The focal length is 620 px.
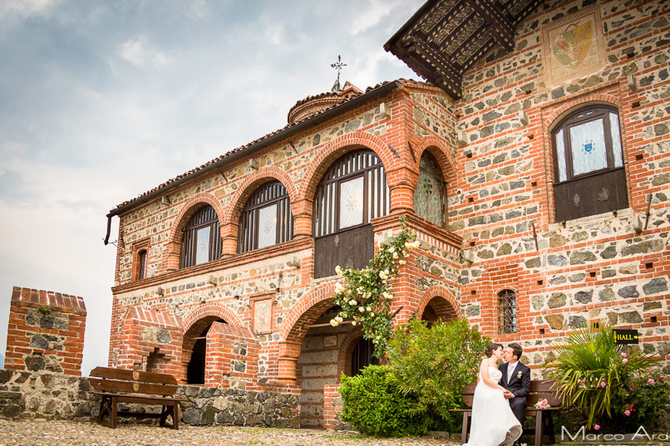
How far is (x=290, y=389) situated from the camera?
12811 mm

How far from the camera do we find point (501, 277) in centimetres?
1203

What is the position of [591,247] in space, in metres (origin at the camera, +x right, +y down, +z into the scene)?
(4.62, 0.45, 11.00)

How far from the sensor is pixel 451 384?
892 centimetres

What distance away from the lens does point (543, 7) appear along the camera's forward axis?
505 inches

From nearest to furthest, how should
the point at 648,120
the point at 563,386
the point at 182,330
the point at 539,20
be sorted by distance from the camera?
the point at 563,386, the point at 648,120, the point at 539,20, the point at 182,330

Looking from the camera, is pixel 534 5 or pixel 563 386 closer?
pixel 563 386

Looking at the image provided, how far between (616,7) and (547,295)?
18.5ft

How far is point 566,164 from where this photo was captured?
38.6ft

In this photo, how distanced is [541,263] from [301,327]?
5.09 m

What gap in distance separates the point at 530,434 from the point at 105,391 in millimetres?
5863

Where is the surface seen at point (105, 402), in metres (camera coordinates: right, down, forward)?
(-3.13, 2.46, 8.46)

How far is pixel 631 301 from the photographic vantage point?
407 inches

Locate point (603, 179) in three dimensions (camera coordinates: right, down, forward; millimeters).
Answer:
(4934, -793, 11217)

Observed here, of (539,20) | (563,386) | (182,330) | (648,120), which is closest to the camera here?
(563,386)

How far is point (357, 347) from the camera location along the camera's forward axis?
14.7 m

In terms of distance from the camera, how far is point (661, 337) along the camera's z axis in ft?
32.4

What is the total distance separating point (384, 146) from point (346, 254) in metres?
2.32

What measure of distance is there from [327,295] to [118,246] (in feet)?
32.2

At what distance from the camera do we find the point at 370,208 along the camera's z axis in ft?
41.0

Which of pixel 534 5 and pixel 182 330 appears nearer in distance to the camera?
pixel 534 5

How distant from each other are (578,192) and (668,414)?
4370mm

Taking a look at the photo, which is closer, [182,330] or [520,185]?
[520,185]
